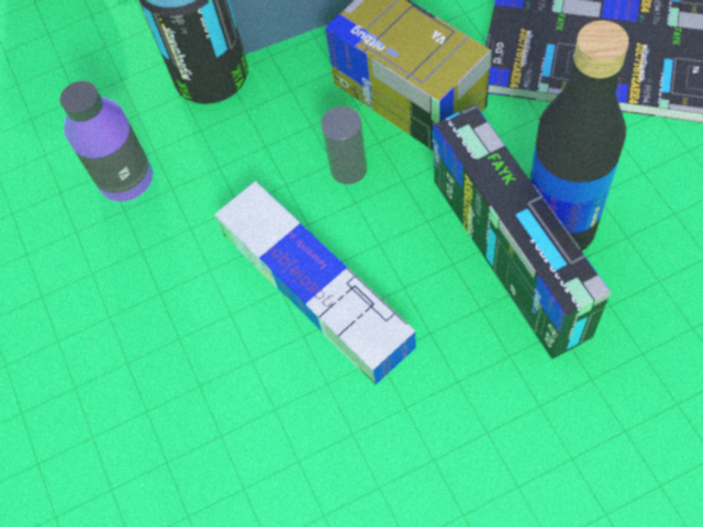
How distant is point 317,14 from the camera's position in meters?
0.868

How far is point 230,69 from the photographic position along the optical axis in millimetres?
822

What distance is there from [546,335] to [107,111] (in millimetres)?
383

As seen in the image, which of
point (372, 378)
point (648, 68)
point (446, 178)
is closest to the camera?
point (372, 378)

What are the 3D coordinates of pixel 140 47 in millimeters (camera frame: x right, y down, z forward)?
(-202, -206, 891)

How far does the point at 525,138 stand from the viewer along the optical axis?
31.83 inches

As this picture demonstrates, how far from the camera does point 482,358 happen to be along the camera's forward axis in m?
0.723

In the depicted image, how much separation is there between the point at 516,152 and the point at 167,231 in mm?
307

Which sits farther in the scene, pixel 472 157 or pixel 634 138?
pixel 634 138

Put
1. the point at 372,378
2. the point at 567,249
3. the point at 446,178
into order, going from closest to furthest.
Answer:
the point at 567,249 → the point at 372,378 → the point at 446,178

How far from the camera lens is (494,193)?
68.7 centimetres

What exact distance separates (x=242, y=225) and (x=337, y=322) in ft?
0.383

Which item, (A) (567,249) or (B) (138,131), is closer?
(A) (567,249)

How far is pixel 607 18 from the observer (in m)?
0.842

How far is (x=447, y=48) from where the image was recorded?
0.761 m

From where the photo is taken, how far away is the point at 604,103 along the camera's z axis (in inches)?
23.48

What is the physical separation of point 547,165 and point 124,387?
1.206 ft

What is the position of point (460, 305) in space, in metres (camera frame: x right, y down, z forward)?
(0.087, 0.034, 0.744)

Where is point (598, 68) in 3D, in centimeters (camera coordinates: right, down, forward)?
(14.9, -11.8, 56.4)

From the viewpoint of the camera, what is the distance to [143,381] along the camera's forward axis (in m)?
0.739

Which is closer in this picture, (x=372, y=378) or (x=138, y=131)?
(x=372, y=378)

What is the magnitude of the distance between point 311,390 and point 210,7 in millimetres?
316

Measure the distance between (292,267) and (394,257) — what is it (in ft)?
0.296
